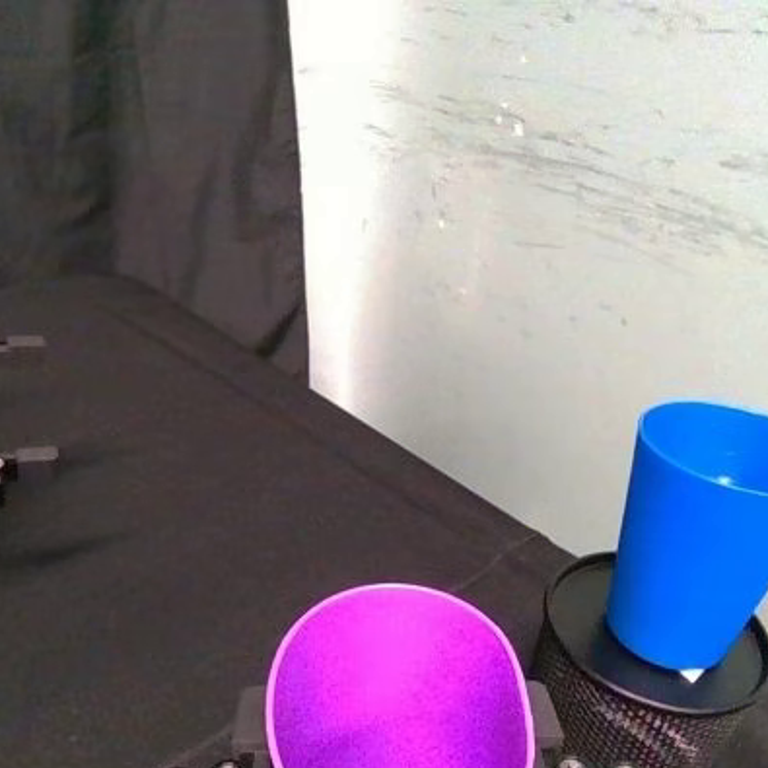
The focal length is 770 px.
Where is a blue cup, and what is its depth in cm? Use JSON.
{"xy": [681, 574], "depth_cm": 25.1}
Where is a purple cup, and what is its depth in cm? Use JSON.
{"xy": [397, 704], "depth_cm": 17.6}
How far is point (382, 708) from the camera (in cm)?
17.7
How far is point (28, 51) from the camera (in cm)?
71.4
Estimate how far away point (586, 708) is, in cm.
27.9
